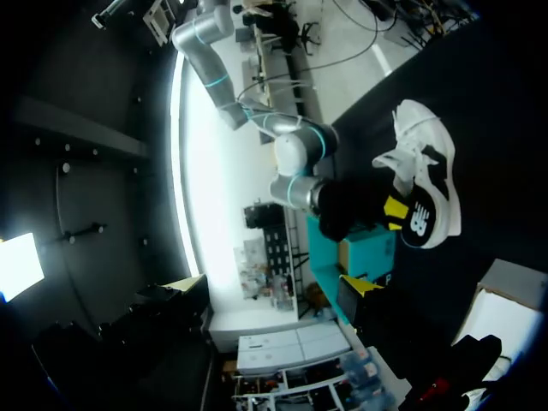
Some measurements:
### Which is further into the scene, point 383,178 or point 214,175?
Point 214,175.

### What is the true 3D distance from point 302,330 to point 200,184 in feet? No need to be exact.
11 ft.

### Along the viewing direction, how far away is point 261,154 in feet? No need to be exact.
10 ft.

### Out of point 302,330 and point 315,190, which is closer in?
Point 315,190.

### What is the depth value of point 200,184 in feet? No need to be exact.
10 ft.

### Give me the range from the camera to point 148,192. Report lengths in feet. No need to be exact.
9 ft.

